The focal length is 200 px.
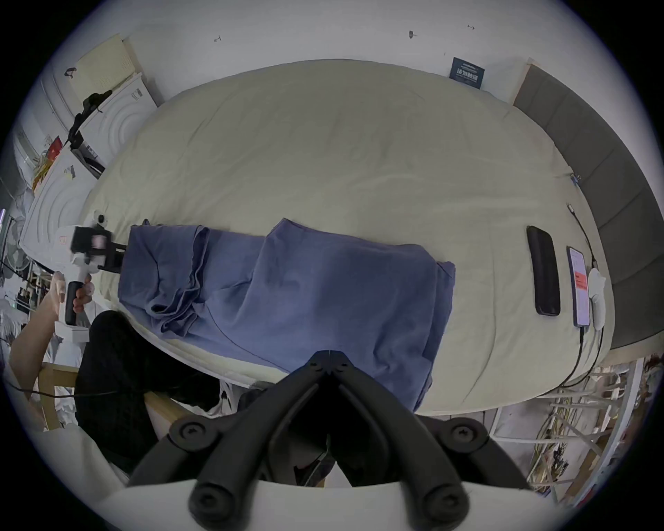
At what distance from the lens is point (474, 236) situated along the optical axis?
8.64 inches

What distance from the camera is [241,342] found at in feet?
0.574

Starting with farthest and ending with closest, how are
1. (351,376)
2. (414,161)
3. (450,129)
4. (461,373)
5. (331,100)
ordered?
1. (331,100)
2. (450,129)
3. (414,161)
4. (461,373)
5. (351,376)

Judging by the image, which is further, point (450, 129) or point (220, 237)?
point (450, 129)

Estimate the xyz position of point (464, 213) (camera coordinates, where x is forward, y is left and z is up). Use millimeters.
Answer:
(231, -188, 75)

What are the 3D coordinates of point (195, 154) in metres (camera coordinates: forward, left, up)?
(0.311, 0.292, 0.240)

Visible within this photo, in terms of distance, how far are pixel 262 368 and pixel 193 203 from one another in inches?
10.89

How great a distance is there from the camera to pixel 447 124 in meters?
0.305

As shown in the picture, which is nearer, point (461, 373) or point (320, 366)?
point (320, 366)

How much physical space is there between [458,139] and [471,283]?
0.300 m

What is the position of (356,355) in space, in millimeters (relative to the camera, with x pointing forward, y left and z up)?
(161, -22, -79)

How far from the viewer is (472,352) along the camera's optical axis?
175 millimetres

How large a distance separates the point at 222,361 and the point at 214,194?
0.246 m

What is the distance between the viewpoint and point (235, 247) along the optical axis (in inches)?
8.47

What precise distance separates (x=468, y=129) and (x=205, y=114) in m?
0.710

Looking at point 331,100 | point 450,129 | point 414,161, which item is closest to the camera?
point 414,161

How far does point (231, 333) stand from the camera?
17.5 cm

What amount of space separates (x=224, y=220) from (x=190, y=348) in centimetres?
18.3

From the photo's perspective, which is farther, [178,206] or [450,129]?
[450,129]

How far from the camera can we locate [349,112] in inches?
12.58

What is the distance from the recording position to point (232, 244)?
217mm

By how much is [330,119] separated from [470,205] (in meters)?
0.293

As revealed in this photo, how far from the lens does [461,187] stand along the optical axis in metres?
0.245
